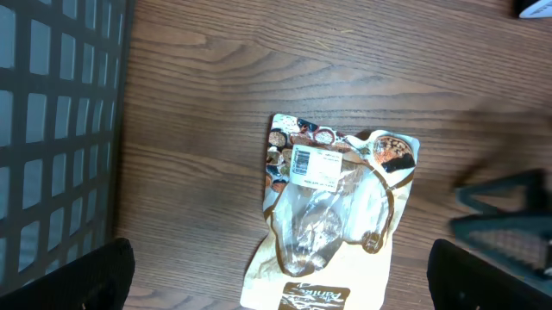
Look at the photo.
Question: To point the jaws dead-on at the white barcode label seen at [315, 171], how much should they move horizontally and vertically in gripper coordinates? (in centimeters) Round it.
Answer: 4 centimeters right, 7 centimeters down

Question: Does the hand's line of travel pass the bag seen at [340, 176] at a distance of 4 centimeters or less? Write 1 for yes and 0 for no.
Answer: 0

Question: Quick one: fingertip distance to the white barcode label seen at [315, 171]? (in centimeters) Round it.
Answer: 20 centimeters

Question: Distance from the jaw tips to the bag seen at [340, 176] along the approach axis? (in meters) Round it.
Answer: 0.18 meters

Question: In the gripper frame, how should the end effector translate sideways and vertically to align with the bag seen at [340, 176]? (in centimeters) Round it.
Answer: 6 centimeters right, 7 centimeters down

